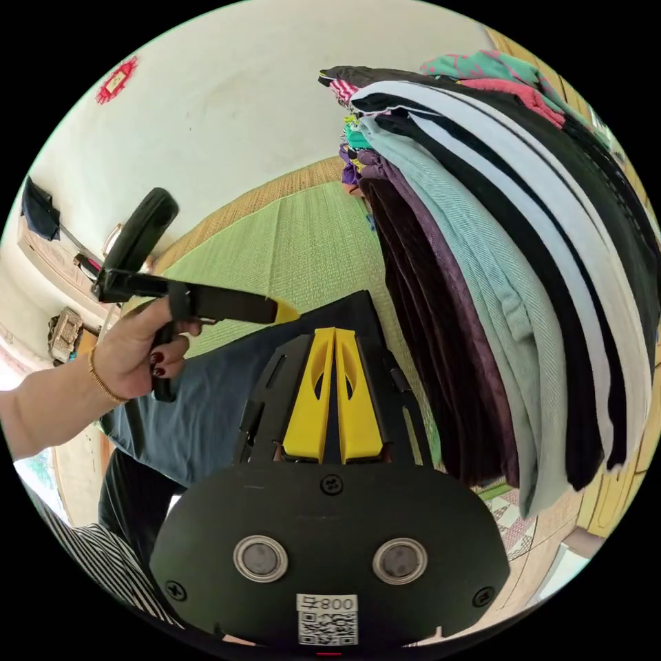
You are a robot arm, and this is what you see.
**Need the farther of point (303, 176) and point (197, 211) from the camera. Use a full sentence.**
Between point (303, 176) and point (197, 211), the more distant from the lens is point (197, 211).

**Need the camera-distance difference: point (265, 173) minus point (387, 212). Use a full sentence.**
The front-to-back separation from point (387, 212) back to point (265, 173) is 41.1 cm.

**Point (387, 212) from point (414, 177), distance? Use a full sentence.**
The direct distance between point (387, 212) and point (414, 177) works out to 5.8 cm.

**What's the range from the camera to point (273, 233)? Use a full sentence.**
Point (273, 233) is at a depth of 41.4 cm.

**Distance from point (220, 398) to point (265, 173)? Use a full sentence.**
The vector from point (265, 173) to point (220, 398) has a length of 84.0 cm.

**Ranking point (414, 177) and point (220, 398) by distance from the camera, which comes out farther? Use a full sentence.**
Comparing how far point (414, 177) and point (220, 398) are from the camera, the farther is point (220, 398).

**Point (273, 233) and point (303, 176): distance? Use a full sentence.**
The distance from point (273, 233) to point (303, 176) is 34.8 cm.

